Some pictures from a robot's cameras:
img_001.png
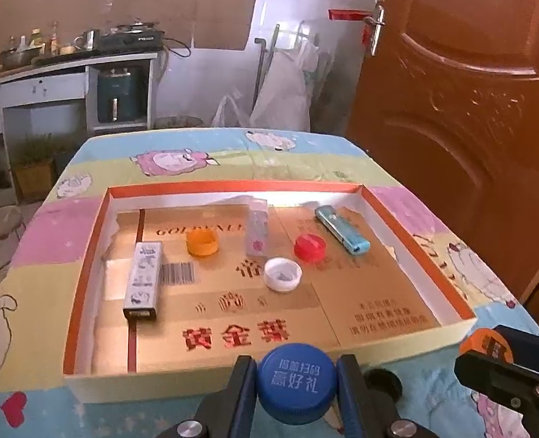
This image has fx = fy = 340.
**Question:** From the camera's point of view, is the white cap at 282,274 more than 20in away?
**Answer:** no

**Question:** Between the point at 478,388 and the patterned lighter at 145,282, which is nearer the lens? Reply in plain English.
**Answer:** For the patterned lighter at 145,282 versus the point at 478,388, closer to the camera is the point at 478,388.

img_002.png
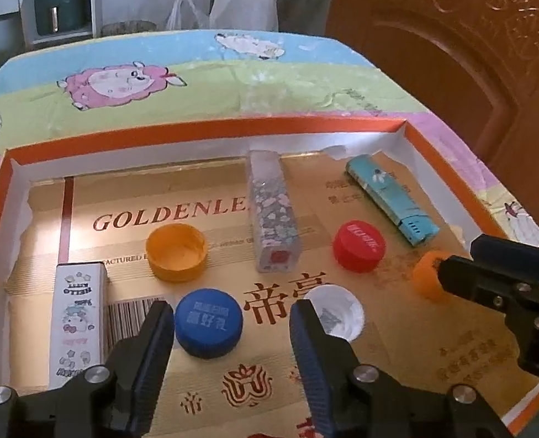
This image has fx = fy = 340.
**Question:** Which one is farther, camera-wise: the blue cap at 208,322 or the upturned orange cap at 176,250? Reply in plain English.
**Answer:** Between the blue cap at 208,322 and the upturned orange cap at 176,250, the more distant from the lens is the upturned orange cap.

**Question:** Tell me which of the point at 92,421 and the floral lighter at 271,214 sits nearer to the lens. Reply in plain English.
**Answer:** Of the two, the point at 92,421 and the floral lighter at 271,214, the one nearest the camera is the point at 92,421.

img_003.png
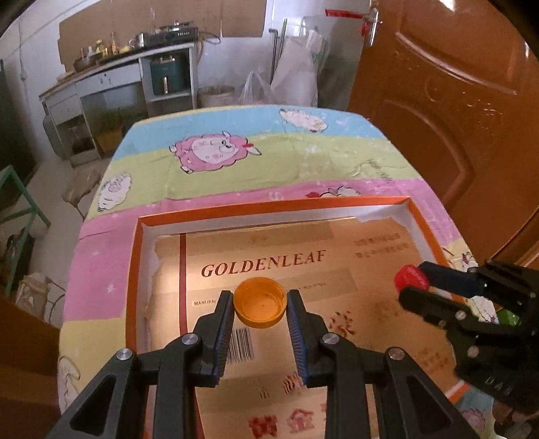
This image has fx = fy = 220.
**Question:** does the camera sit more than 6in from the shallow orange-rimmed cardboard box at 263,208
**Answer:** yes

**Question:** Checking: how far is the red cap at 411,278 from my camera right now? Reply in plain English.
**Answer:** The scene depth at the red cap at 411,278 is 5.1in.

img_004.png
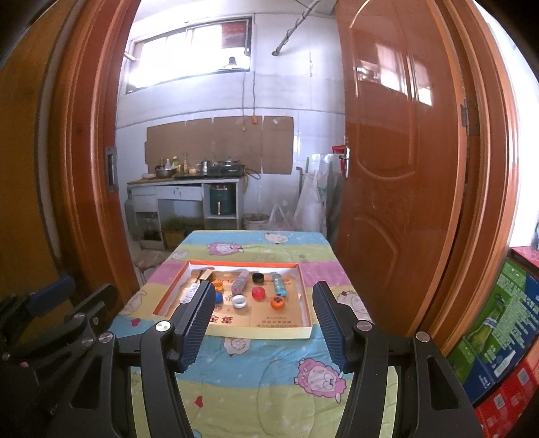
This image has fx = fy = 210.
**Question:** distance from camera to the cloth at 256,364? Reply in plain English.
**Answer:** As far as I can tell, the cloth at 256,364 is 11.2in from the camera.

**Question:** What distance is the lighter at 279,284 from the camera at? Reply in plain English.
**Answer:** The depth of the lighter at 279,284 is 18.6in.

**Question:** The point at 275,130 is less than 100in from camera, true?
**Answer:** yes

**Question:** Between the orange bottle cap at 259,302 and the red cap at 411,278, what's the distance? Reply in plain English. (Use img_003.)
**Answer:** From the orange bottle cap at 259,302 to the red cap at 411,278 it is 4.2in.

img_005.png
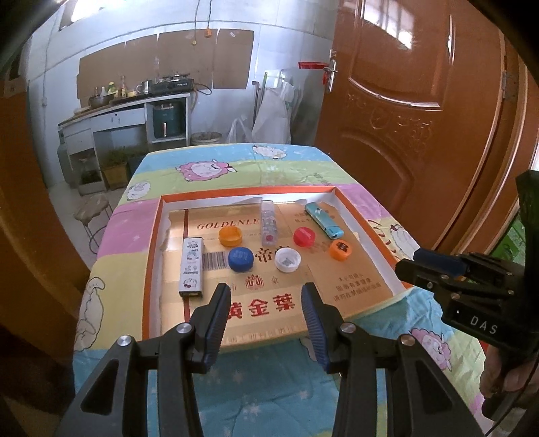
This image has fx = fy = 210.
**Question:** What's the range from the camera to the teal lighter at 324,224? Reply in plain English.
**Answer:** Looking through the camera, the teal lighter at 324,224 is about 11.9in away.

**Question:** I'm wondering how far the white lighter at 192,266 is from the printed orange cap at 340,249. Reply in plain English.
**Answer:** The estimated distance from the white lighter at 192,266 to the printed orange cap at 340,249 is 7.3in.

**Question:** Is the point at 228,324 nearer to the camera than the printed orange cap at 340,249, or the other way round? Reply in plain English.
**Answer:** Looking at the printed orange cap at 340,249 and the point at 228,324, what sits nearer the lens is the point at 228,324.

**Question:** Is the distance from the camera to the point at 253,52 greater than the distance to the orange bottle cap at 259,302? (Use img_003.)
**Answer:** yes

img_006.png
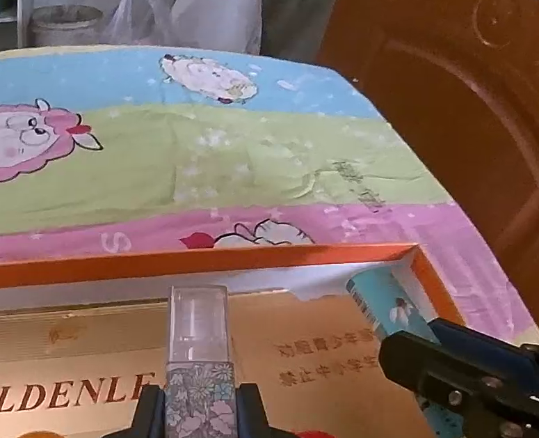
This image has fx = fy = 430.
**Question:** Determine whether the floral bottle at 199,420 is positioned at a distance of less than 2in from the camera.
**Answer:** no

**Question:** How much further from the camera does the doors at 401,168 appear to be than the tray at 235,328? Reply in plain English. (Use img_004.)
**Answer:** Subtracting the depth of the tray at 235,328 from that of the doors at 401,168 gives 10.4in.

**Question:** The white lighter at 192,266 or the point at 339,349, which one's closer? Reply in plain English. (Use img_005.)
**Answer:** From the camera's viewpoint, the closer of the point at 339,349 and the white lighter at 192,266 is the point at 339,349.

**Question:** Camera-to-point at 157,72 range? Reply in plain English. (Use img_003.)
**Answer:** In camera coordinates, the point at 157,72 has a depth of 42.7in.

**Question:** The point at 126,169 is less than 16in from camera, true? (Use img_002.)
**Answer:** yes

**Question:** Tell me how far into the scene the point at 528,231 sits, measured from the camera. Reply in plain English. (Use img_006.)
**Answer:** Looking through the camera, the point at 528,231 is about 20.7in away.

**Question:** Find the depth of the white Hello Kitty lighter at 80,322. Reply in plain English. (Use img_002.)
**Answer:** Measured from the camera, the white Hello Kitty lighter at 80,322 is 4.7in away.

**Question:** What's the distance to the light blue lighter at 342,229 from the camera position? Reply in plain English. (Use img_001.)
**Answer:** The z-distance from the camera to the light blue lighter at 342,229 is 13.5in.

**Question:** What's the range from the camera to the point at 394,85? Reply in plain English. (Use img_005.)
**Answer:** The camera sees the point at 394,85 at a depth of 18.5in.

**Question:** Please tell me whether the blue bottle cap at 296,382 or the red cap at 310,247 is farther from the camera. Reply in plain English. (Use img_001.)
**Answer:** Between the blue bottle cap at 296,382 and the red cap at 310,247, the greater distance from the camera belongs to the red cap.

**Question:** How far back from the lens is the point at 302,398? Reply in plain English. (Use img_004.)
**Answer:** Along the camera's viewing axis, the point at 302,398 is 8.7in out.

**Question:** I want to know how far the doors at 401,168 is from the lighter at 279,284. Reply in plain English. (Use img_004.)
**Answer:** The Euclidean distance from the doors at 401,168 to the lighter at 279,284 measures 22.5in.

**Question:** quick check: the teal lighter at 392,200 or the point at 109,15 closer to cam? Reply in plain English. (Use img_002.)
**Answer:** Depth-wise, of the teal lighter at 392,200 and the point at 109,15, the nearer is the teal lighter at 392,200.

